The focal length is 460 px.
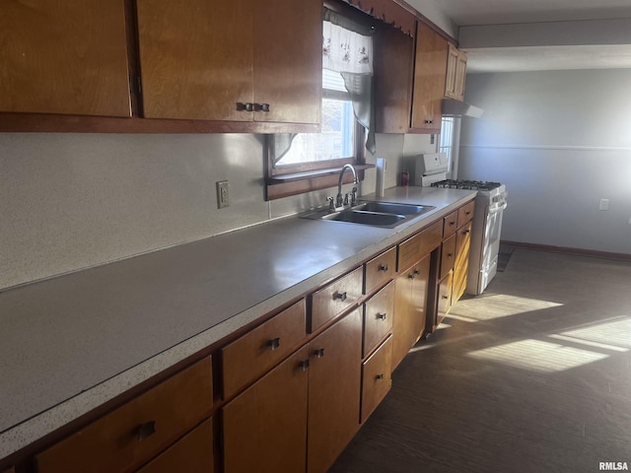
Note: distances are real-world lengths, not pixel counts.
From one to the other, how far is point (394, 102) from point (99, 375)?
286 cm

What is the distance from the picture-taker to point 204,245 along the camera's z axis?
1.78m

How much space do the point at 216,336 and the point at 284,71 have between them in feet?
3.55

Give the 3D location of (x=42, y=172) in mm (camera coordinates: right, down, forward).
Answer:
(-765, -178, 1302)

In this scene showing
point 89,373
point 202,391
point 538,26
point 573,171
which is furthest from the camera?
point 573,171

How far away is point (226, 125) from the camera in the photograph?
1.50 metres

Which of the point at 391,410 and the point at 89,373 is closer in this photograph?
the point at 89,373

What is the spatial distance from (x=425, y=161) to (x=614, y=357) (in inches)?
77.9

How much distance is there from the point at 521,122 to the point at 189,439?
18.4ft

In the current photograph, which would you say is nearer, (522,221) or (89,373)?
(89,373)

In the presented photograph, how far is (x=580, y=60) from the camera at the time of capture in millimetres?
4645

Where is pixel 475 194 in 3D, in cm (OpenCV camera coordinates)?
(131, -34, 379)

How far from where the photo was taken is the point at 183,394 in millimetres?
1029

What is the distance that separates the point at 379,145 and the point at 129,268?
93.3 inches

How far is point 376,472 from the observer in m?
1.93

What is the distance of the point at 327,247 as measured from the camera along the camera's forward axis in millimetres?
1804

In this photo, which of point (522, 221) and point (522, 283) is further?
point (522, 221)

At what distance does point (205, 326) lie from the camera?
1074 millimetres

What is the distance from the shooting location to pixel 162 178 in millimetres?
1666

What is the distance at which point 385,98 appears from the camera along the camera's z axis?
328 cm

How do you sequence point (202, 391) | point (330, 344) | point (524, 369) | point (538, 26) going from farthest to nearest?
point (538, 26)
point (524, 369)
point (330, 344)
point (202, 391)

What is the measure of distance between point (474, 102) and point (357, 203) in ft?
12.1

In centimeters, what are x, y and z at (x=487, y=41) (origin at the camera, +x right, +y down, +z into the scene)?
(155, -175, 418)
